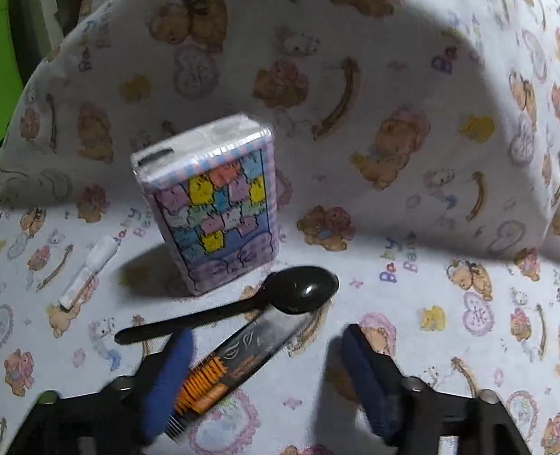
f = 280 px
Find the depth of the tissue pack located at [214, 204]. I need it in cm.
Depth: 10.2 cm.
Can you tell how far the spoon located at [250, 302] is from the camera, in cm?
It's about 13.2 cm away.
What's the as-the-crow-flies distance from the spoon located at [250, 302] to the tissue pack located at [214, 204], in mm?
My estimate is 55 mm.
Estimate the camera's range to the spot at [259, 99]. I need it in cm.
I'd say 11.7 cm.
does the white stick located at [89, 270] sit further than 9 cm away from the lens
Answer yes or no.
yes
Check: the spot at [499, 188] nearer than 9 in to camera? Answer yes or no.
yes
